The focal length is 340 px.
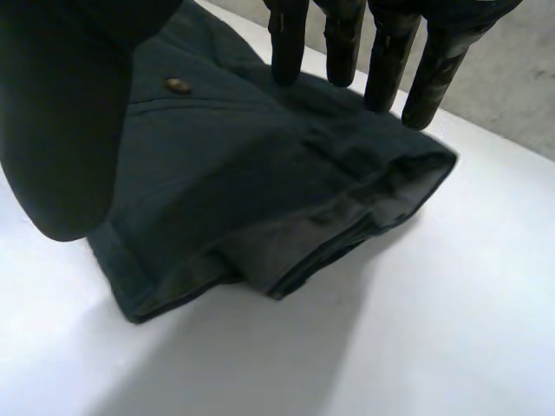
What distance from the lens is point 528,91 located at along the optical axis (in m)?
0.546

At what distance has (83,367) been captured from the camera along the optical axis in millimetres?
125

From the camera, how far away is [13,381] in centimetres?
11.5

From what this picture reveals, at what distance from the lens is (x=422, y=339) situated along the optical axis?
18.5 cm

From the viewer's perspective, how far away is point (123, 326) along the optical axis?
0.460 feet

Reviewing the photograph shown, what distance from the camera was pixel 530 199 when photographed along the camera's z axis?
1.300 feet

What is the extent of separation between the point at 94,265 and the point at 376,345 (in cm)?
14.3

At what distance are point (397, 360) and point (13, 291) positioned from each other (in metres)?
0.177

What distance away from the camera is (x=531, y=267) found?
279mm

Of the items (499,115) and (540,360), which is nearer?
(540,360)

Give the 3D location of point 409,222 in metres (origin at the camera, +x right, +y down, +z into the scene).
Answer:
(0.109, 0.014, 0.275)

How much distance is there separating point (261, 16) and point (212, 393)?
0.729 meters

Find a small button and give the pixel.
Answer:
(178, 85)

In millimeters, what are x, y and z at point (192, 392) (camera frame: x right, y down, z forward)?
(-32, 73, 132)

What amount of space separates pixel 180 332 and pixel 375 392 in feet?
0.304

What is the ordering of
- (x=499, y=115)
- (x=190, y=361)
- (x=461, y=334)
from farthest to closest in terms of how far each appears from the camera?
(x=499, y=115) > (x=461, y=334) > (x=190, y=361)

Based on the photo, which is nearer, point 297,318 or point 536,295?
point 297,318

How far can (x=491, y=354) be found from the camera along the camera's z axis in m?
0.193
